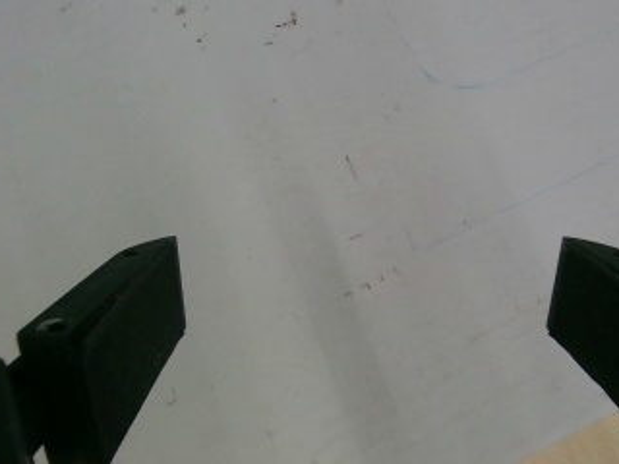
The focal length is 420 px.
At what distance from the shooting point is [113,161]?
0.238 m

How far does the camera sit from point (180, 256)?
0.753ft

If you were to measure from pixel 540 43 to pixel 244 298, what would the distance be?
0.231 meters

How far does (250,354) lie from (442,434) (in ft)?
0.351

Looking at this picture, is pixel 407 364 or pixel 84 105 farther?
pixel 84 105

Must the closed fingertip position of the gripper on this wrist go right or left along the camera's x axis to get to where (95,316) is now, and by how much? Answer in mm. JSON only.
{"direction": "left", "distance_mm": 47}

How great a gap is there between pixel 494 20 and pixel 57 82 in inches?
10.26

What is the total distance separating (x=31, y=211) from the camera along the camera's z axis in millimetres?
234

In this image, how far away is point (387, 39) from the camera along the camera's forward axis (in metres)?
0.248

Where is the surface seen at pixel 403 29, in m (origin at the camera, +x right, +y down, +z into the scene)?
(0.056, -0.121, 0.249)

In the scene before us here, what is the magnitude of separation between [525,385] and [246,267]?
16.0 centimetres

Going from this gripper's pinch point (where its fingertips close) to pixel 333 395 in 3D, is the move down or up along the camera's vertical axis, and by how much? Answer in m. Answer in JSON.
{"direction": "down", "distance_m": 0.076}

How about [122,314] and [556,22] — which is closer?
[122,314]

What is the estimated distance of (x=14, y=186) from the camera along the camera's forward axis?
0.774ft

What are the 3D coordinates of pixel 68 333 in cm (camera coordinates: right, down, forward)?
(-3.5, 1.5, 6.1)

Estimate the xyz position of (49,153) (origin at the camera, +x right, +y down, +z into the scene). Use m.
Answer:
(-0.145, -0.044, 0.239)

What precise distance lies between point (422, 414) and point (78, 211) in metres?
0.214

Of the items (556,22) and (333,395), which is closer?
(333,395)

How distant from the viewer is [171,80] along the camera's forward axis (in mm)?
245

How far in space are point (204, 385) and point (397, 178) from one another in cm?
15.2

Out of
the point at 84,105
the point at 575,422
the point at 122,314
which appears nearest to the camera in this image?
the point at 122,314

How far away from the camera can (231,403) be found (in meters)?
0.217

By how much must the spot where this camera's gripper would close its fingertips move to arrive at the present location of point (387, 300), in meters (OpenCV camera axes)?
(0.029, 0.028, 0.112)

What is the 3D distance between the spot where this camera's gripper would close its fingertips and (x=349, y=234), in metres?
0.118

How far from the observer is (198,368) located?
220 millimetres

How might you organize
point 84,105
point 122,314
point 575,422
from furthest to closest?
point 84,105
point 575,422
point 122,314

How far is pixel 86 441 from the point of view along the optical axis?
65mm
